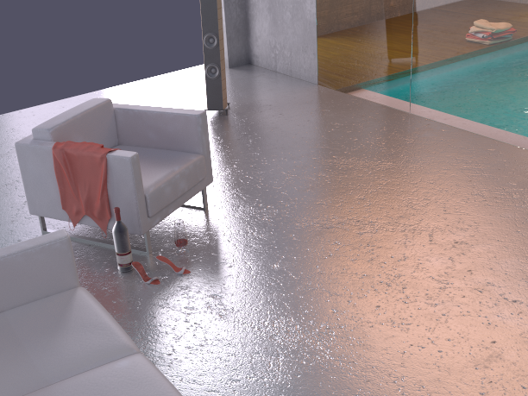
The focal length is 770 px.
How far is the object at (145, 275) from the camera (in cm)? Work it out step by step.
Edges: (132, 261), (158, 284)
Physical size ≈ 21.8 cm
Size in pixels = √((158 - 132)² + (284 - 261)²) = 35 px
Depth = focal length × physical size / size in pixels = 770 × 21.8 / 35 = 479.6 cm
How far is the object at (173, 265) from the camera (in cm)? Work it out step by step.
Edges: (155, 256), (189, 274)
Physical size ≈ 24.1 cm
Size in pixels = √((189 - 155)² + (274 - 256)²) = 38 px
Depth = focal length × physical size / size in pixels = 770 × 24.1 / 38 = 488.3 cm
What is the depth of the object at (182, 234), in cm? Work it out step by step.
Edges: (179, 218), (182, 253)
Physical size ≈ 23.0 cm
Size in pixels = √((182 - 179)² + (253 - 218)²) = 35 px
Depth = focal length × physical size / size in pixels = 770 × 23.0 / 35 = 506.0 cm
